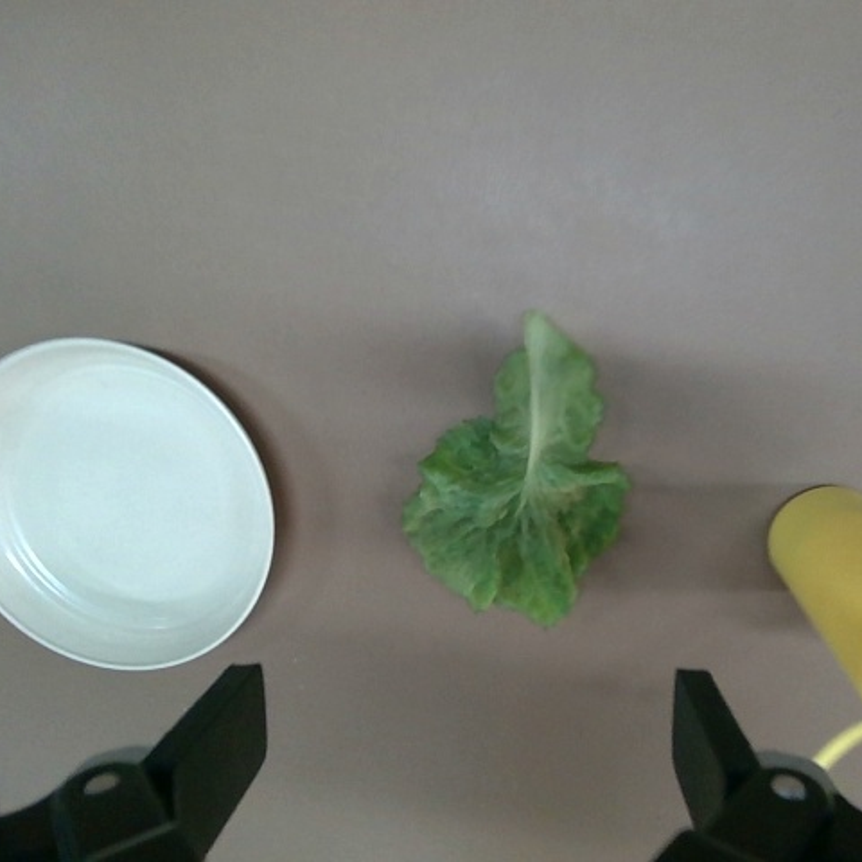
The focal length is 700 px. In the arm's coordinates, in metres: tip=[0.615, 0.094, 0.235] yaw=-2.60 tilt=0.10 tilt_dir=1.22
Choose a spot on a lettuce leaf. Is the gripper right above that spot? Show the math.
Lettuce leaf: at (510, 512)
Spot straight below the gripper: (529, 473)
Offset right in the image ≈ -0.011 m
Offset up in the image ≈ -0.024 m
Image right, in the arm's axes = (cos(yaw), sin(yaw)) = (cos(-2.60), sin(-2.60)) = (-0.857, -0.516)
Image up, in the arm's axes = (-sin(yaw), cos(yaw)) = (0.516, -0.857)
Move = offset right × image right + offset up × image up = -0.011 × (-0.857, -0.516) + (-0.024) × (0.516, -0.857) = (-0.003, 0.026) m
New position = tip + move = (0.615, 0.094) + (-0.003, 0.026) = (0.612, 0.120) m
Length of the move = √((-0.003)² + 0.026²) = 0.026 m
Lined up (within 0.02 m)? 0.026 ≥ 0.02, so no
